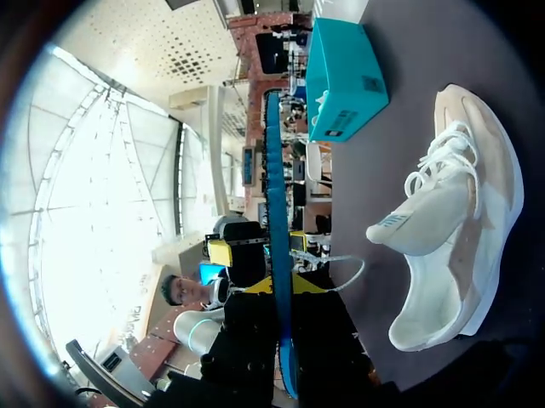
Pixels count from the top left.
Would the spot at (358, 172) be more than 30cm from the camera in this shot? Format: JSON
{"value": true}
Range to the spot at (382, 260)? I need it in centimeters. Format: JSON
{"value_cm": 37.1}
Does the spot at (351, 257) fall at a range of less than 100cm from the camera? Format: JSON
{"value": true}
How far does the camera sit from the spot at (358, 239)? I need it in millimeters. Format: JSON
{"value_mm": 540}
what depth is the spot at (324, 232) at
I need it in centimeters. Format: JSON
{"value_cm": 230.4}
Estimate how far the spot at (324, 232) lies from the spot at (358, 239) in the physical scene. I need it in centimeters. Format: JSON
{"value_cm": 179.9}
